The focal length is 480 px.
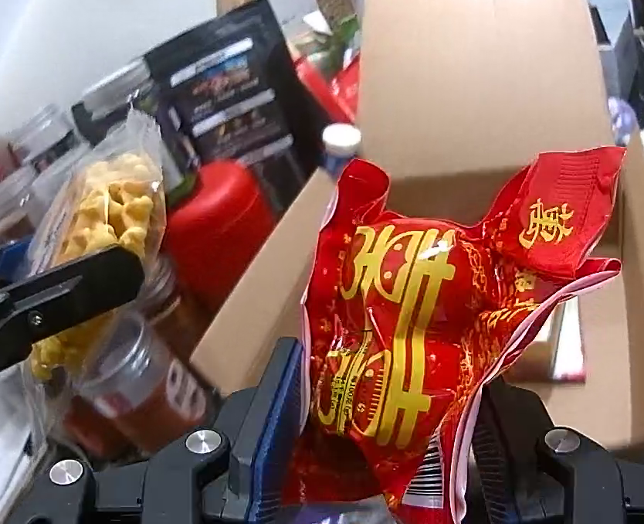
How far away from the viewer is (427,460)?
93 mm

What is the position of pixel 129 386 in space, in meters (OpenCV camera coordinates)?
(-0.145, 0.094, 0.328)

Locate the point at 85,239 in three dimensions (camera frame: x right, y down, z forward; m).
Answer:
(-0.081, -0.006, 0.148)

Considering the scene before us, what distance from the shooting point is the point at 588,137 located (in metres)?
0.32

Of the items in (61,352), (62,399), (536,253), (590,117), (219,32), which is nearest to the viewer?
(536,253)

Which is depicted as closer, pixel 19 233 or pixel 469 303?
pixel 469 303

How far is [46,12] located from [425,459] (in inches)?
22.01

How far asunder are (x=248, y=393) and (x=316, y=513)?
0.20 metres

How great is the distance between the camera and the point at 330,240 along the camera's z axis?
4.76 inches

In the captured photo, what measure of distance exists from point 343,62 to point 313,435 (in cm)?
61.0

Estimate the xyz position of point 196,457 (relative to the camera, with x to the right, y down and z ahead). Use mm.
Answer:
(-23, 34, 77)

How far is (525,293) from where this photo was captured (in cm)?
9.3

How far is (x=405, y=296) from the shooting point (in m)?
0.10

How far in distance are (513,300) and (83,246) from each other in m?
0.13

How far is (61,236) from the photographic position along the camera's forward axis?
15.7 cm

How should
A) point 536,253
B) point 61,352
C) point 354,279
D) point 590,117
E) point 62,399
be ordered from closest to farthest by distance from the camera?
point 536,253 → point 354,279 → point 61,352 → point 590,117 → point 62,399

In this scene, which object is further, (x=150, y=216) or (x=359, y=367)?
(x=150, y=216)

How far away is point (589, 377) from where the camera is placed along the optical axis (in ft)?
0.93

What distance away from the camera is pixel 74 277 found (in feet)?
0.43

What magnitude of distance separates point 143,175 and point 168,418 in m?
0.25

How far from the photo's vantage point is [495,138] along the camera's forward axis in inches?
14.39

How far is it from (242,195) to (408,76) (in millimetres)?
190

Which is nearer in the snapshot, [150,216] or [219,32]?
[150,216]
